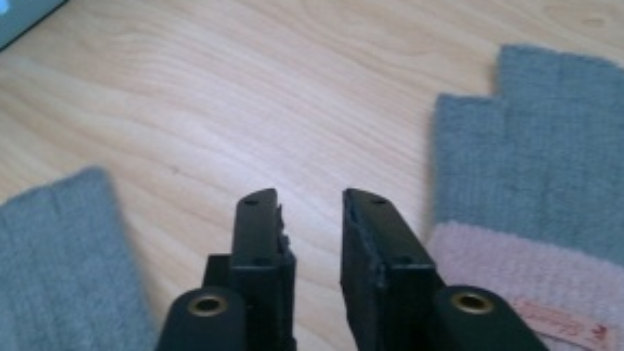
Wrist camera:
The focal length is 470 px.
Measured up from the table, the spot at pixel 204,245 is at 0 cm.
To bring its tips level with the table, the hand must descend 7 cm.
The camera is 18 cm above the table.
